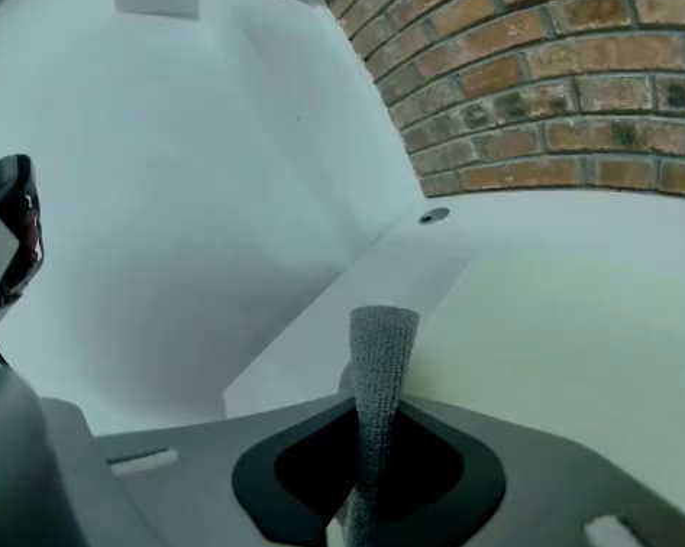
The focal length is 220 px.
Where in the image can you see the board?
(608, 346)

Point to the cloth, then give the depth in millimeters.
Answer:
[380,358], 84 millimeters

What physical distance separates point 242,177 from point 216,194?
0.191 feet

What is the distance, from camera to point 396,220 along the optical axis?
0.50 metres

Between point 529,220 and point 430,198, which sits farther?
point 430,198

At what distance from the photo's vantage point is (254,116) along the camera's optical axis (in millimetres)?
354

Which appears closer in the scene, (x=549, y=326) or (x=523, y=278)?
(x=549, y=326)

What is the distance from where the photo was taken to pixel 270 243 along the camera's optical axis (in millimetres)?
437

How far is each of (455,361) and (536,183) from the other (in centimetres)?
35.9

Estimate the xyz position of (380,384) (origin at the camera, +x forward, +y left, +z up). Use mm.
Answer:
(79, -14, -44)

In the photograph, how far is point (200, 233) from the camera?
0.39 m

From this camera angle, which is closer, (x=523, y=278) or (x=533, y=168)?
(x=523, y=278)

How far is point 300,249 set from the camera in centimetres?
45.3

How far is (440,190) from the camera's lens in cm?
46.5

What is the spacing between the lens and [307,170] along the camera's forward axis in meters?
0.41

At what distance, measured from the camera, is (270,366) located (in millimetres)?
325

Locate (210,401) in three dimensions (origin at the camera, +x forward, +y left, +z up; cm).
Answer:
(44.8, 32.9, -29.9)

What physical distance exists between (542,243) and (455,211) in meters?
0.20

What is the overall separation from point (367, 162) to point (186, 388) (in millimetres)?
664
